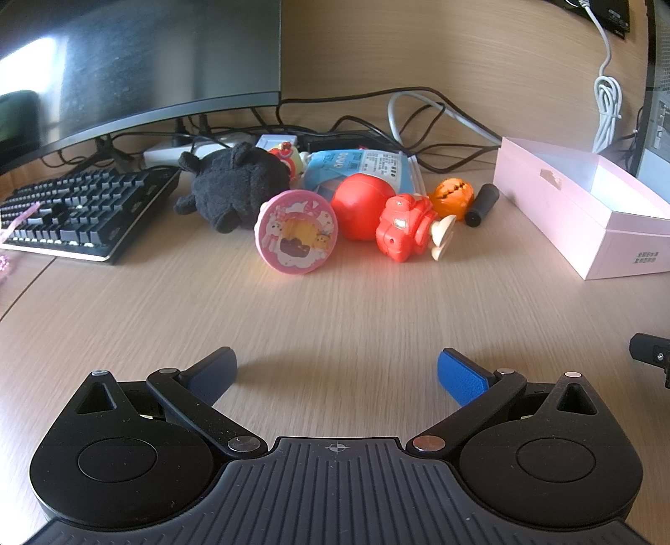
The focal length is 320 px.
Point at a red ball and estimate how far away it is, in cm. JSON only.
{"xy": [359, 206], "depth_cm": 21.9}
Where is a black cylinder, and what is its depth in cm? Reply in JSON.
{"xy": [481, 204], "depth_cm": 27.3}
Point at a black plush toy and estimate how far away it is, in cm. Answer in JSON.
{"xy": [235, 186], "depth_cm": 23.4}
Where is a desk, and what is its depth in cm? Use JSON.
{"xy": [335, 302], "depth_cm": 19.6}
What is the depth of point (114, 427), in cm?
5.5
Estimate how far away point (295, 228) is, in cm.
20.2
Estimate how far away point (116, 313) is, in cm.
18.3
